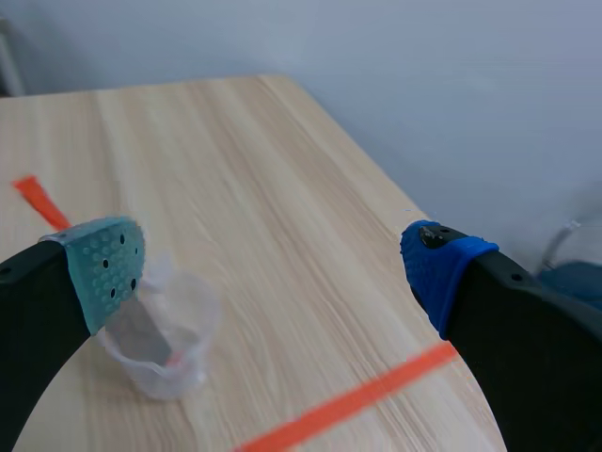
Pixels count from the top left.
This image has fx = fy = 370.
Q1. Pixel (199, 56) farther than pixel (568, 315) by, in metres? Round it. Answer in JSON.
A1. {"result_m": 0.73}

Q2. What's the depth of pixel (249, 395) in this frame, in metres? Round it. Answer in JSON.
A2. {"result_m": 0.34}

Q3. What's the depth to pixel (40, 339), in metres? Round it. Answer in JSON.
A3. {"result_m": 0.08}

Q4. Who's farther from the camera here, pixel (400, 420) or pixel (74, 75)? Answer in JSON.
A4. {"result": "pixel (74, 75)"}

